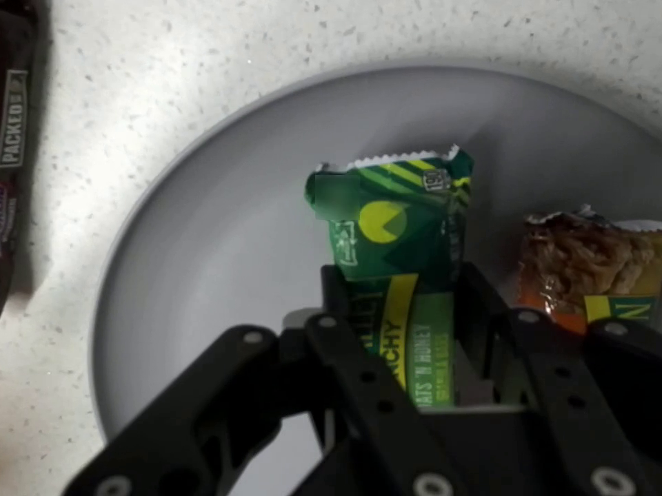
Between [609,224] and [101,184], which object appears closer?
[609,224]

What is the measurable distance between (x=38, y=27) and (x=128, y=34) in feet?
0.111

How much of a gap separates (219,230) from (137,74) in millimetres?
66

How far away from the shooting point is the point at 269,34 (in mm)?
177

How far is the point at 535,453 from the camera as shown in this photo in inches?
3.41

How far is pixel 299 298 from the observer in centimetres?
20.6

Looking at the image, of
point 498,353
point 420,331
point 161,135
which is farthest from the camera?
point 161,135

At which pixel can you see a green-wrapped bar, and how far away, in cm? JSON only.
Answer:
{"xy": [395, 242], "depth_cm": 15.5}

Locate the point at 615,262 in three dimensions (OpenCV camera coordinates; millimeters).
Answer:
(93, 5, 171)

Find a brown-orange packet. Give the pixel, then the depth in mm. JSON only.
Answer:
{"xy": [596, 269], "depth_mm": 171}

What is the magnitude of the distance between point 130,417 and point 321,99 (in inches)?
6.29

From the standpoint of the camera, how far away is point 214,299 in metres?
0.208

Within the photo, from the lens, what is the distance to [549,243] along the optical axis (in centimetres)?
17.3

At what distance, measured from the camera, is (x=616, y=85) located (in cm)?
17.9

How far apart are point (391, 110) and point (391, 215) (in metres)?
0.045

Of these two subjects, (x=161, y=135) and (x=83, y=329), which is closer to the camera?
(x=161, y=135)

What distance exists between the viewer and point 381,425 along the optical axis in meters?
0.082

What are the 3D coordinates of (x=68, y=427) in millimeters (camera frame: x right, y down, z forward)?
(-126, 86, 237)

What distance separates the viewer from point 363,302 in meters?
0.163
